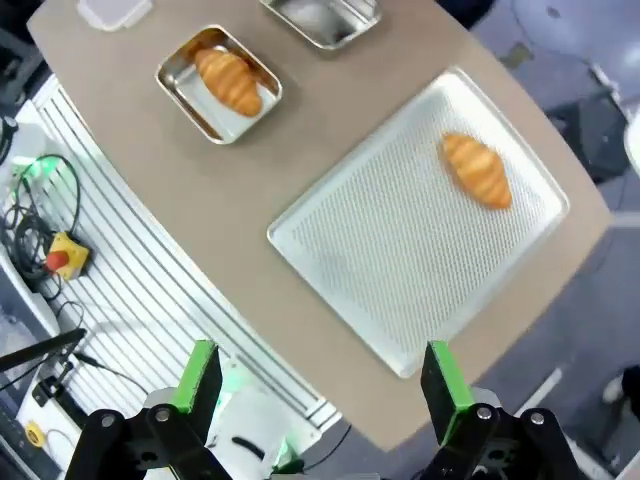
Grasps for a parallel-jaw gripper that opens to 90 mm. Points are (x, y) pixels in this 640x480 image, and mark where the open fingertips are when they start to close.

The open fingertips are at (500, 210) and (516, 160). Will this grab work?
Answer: No

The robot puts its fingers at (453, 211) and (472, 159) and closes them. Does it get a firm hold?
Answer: No

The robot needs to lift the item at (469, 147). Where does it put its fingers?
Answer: [[451, 179], [487, 143]]

